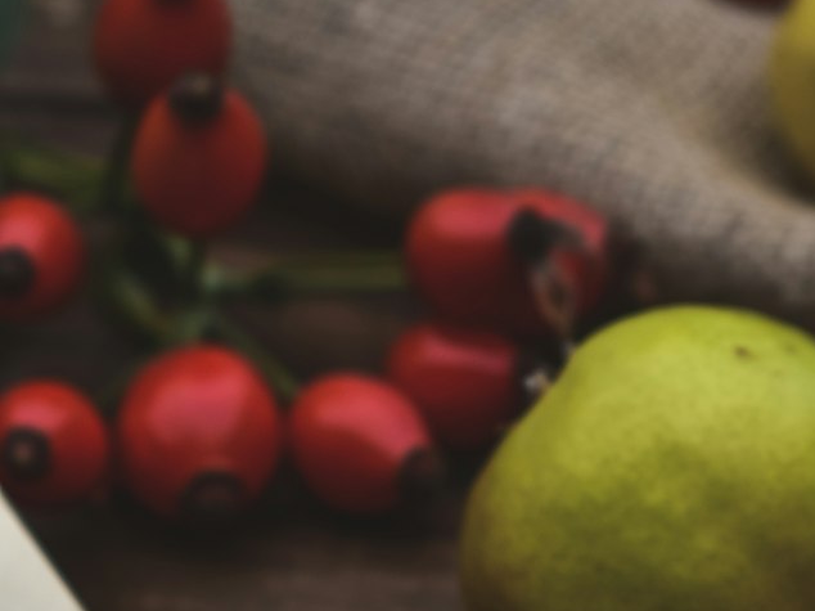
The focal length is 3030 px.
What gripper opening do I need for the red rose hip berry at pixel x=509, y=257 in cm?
1.8 cm.
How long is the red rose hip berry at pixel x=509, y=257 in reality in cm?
2.5 cm.
